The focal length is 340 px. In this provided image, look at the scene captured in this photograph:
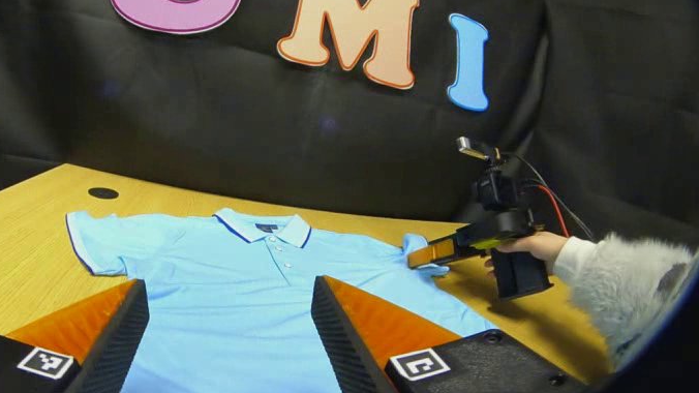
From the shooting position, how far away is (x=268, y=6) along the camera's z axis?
53.0 centimetres

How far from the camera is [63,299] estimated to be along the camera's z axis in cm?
19.0

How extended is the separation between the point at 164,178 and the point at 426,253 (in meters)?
0.50

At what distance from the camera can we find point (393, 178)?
2.504ft

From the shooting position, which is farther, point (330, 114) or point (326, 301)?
point (330, 114)

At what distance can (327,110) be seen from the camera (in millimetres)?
650

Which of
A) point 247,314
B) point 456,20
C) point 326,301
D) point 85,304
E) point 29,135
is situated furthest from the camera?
point 456,20

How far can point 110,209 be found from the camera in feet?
1.27

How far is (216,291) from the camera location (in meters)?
0.30

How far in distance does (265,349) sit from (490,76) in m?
0.86

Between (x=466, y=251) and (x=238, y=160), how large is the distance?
0.46 metres

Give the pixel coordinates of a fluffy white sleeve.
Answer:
(630,277)

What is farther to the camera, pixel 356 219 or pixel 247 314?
pixel 356 219

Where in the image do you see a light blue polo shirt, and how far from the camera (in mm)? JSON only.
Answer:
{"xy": [236, 312], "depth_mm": 275}

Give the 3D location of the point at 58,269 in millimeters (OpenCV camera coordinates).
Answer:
(-264, 97, 219)

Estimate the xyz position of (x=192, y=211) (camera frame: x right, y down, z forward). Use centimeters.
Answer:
(-25.5, 3.4, 50.1)

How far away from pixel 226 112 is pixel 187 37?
0.603 ft

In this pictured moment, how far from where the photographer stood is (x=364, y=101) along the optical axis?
2.217ft

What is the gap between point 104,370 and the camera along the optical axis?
69 mm
